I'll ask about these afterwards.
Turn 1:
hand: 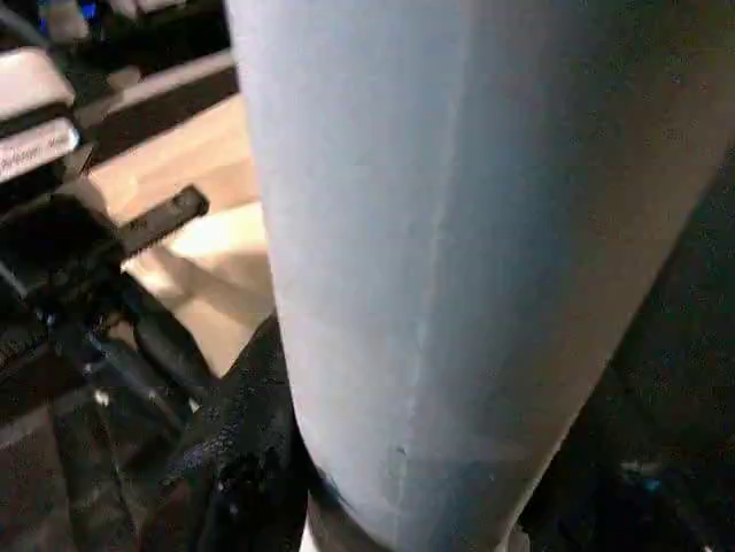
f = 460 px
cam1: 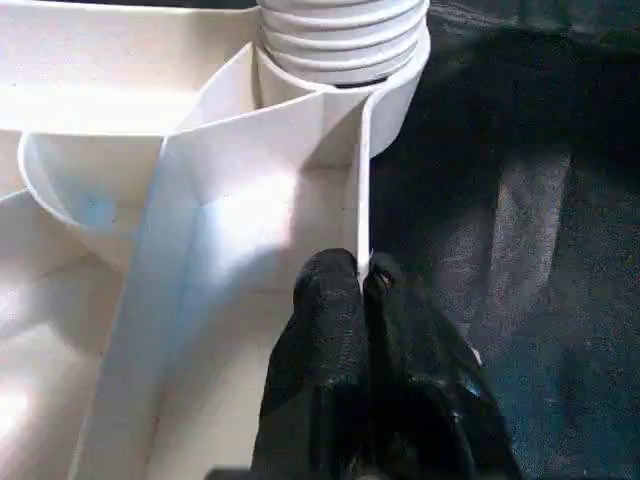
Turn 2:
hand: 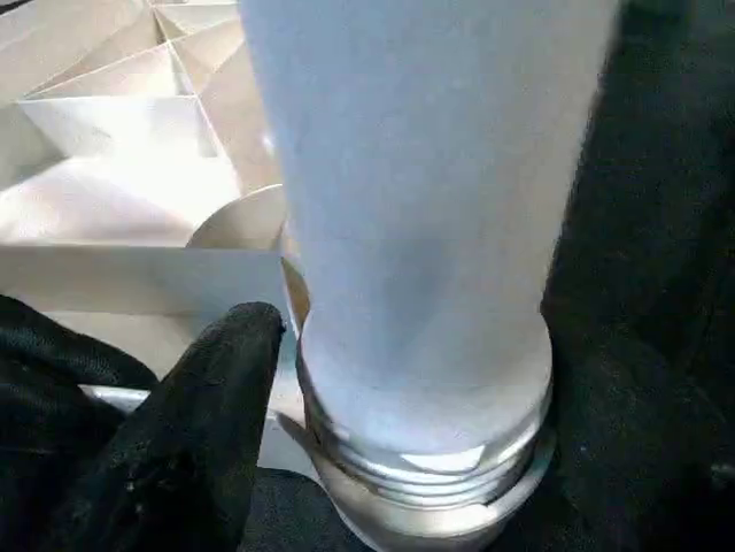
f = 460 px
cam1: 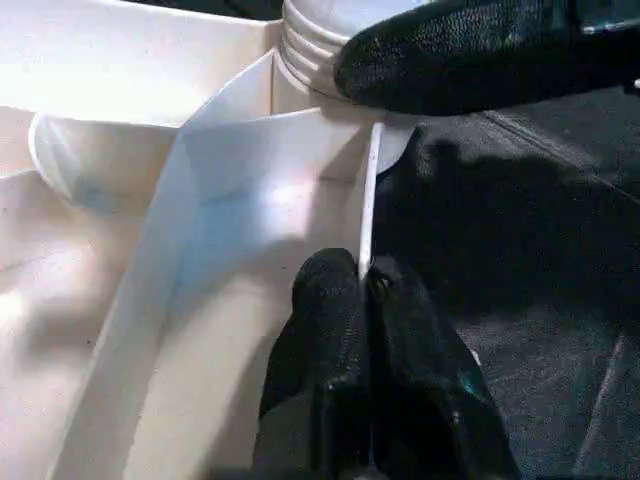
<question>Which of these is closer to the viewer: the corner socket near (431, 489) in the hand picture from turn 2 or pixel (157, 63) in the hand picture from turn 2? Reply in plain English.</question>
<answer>Looks like the corner socket near (431, 489) in the hand picture from turn 2.</answer>
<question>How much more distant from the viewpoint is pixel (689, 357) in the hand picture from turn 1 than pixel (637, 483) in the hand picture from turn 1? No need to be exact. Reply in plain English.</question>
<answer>About 12 cm further away.</answer>
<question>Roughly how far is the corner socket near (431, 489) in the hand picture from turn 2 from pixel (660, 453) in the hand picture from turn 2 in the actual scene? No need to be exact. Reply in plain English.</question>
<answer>Estimated: 4 cm.</answer>
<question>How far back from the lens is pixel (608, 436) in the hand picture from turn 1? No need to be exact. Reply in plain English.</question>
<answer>Close to 7 cm.</answer>
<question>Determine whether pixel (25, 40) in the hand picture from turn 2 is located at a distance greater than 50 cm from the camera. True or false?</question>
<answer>False</answer>
